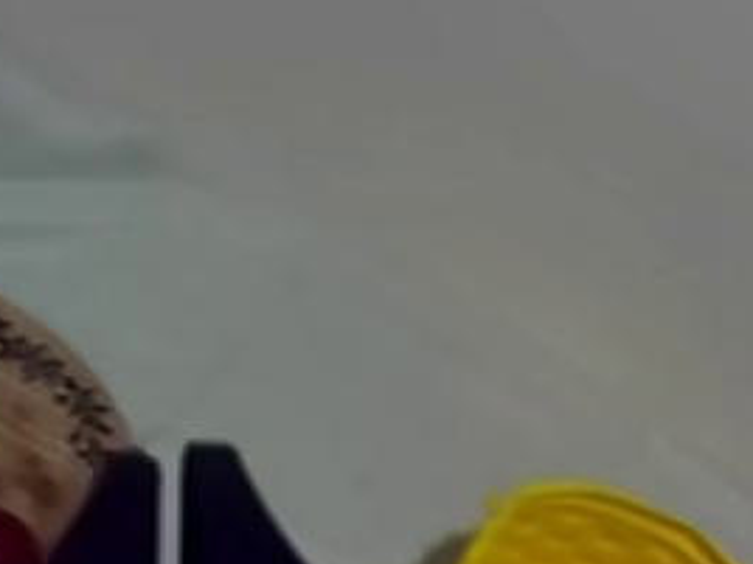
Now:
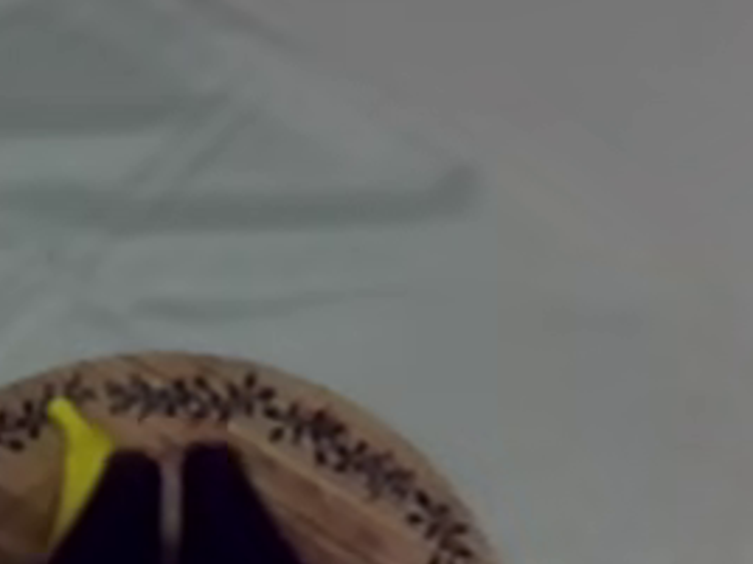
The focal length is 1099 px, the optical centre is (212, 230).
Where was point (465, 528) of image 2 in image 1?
[105, 409]
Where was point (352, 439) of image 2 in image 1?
[13, 333]
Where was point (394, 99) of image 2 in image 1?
[84, 86]
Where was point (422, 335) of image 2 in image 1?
[85, 263]
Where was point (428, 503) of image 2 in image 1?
[74, 387]
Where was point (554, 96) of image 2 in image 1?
[213, 76]
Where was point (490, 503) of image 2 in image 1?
[132, 396]
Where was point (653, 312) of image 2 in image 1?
[297, 261]
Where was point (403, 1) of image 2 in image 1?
out of view
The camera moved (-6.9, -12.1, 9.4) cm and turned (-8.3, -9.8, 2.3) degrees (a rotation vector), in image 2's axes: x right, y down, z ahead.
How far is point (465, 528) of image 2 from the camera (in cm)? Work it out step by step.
In image 1: (105, 409)
Lens distortion: too large to triangulate
Depth by eye ≈ 45.9 cm
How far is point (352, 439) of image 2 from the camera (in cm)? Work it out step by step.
In image 1: (13, 333)
Lens distortion: small
Corrected for the turn = (13, 333) rotated by (8.3, 9.8, -2.3) degrees = (205, 177)
Shift in y = 177 − 439 = -262 px
Pixels from centre = 177 − 230 = -53 px
Depth = (focal length × move down − pixels from centre × move ahead) / shift = (1099 × (-12.1) − (-53) × 9.4) / (-262) = (-13297.9 − (-498.2)) / (-262) = -12799.7 / (-262) = 48.9 cm
